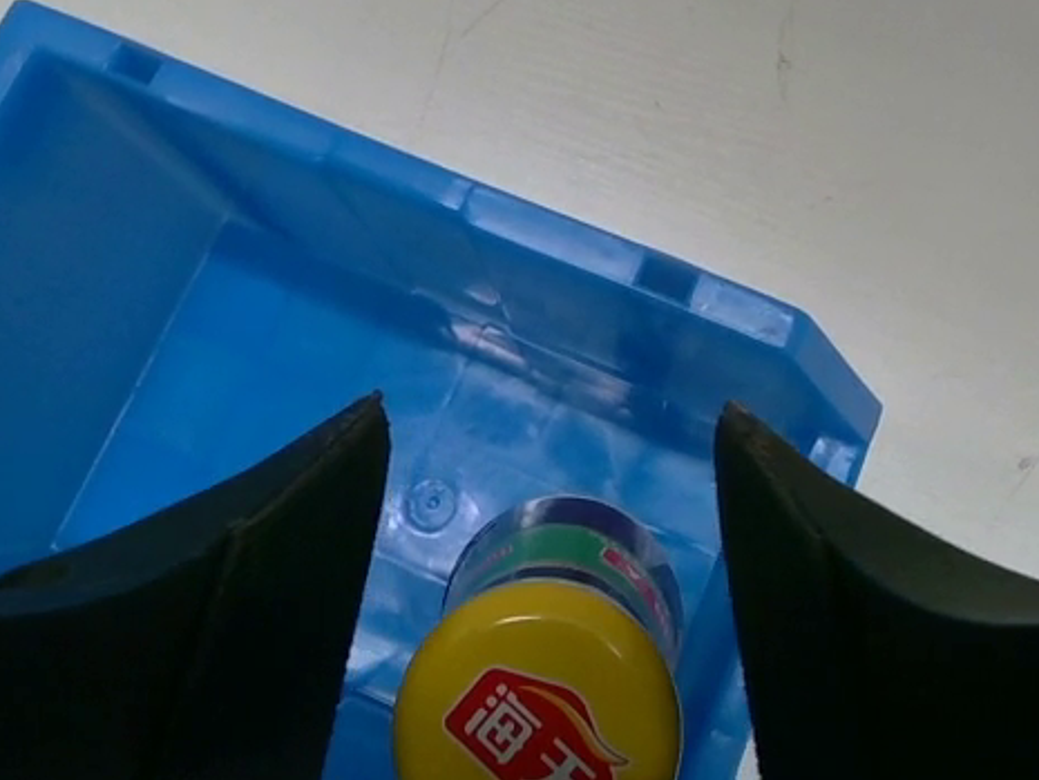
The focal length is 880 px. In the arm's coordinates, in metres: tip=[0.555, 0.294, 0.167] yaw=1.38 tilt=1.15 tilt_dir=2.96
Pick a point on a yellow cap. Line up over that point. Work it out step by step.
Yellow cap: at (537, 707)
Spot straight below the gripper: (574, 490)
Gap right in the image ≈ 0.002 m
Gap up in the image ≈ -0.038 m
Image right, in the arm's axes = (cos(yaw), sin(yaw)) = (cos(1.38), sin(1.38)) = (0.190, 0.982)
Image up, in the arm's axes = (-sin(yaw), cos(yaw)) = (-0.982, 0.190)
Move = gap right × image right + gap up × image up = 0.002 × (0.190, 0.982) + (-0.038) × (-0.982, 0.190) = (0.038, -0.005) m
Target = tip + move = (0.555, 0.294) + (0.038, -0.005) = (0.593, 0.289) m
Length of the move = √(0.038² + (-0.005)²) = 0.038 m
Already lined up (within 0.02 m)? 0.038 ≥ 0.02, so no
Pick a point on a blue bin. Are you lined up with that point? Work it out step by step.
Blue bin: at (141, 260)
Spot straight below the gripper: (574, 490)
Gap right in the image ≈ -0.136 m
Gap up in the image ≈ 0.067 m
Image right, in the arm's axes = (cos(yaw), sin(yaw)) = (cos(1.38), sin(1.38)) = (0.190, 0.982)
Image up, in the arm's axes = (-sin(yaw), cos(yaw)) = (-0.982, 0.190)
Move = gap right × image right + gap up × image up = -0.136 × (0.190, 0.982) + 0.067 × (-0.982, 0.190) = (-0.092, -0.121) m
Target = tip + move = (0.555, 0.294) + (-0.092, -0.121) = (0.463, 0.173) m
Length of the move = √((-0.092)² + (-0.121)²) = 0.152 m
Lined up (within 0.02 m)? 0.152 ≥ 0.02, so no
